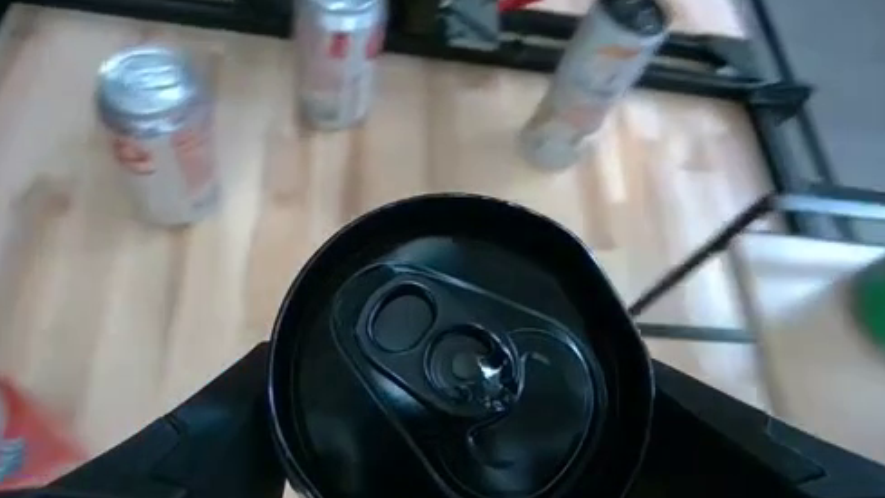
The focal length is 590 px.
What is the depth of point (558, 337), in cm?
8.6
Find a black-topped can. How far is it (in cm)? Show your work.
Pixel: (464, 388)
Edge pixels: (270, 388), (652, 388)
Apparent size = 652 − 270 = 382 px
Real size ≈ 5.6 cm
Depth = focal length × real size ÷ apparent size = 590 × 5.6 ÷ 382 = 8.6 cm
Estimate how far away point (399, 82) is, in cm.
55.6
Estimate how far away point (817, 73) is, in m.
2.056
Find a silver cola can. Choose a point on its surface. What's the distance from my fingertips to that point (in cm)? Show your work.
Where the fingertips would meet: pixel (462, 374), depth ≈ 10.9 cm
Silver cola can: pixel (339, 28), depth ≈ 41.6 cm
Forward = object depth − fingertip depth = 41.6 − 10.9 = 30.7 cm
Right of the fingertips ≈ -5.7 cm
Down from the fingertips ≈ -19.3 cm
Straight-line distance = √(forward² + right² + down²) = √(30.7² + (-5.7)² + (-19.3)²) = 36.7 cm
